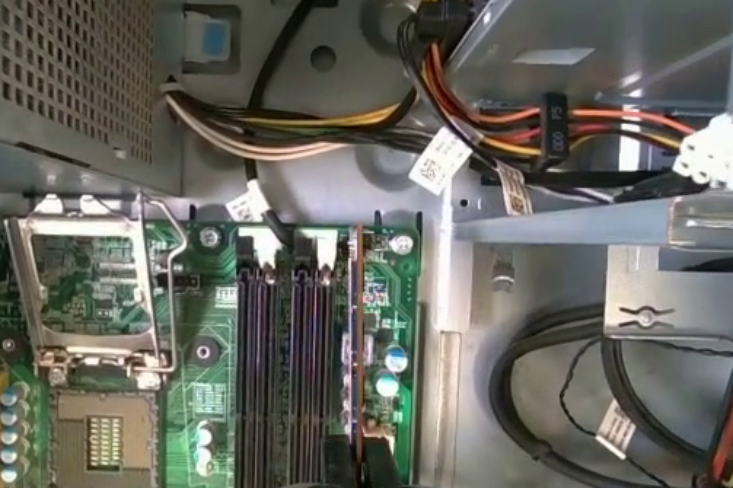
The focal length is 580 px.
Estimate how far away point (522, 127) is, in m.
0.195
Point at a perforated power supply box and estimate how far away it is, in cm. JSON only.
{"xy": [32, 35], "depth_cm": 10.6}
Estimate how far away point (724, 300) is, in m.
0.176
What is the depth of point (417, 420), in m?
0.232
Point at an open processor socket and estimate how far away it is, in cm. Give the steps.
Position in the image: (101, 437)
Edge pixels: (51, 444), (156, 444)
Span in the image = 156 - 51 = 105 px
Real span ~ 4.1 cm
Distance = focal length * real span / span in the image = 580 * 4.1 / 105 = 22.6 cm
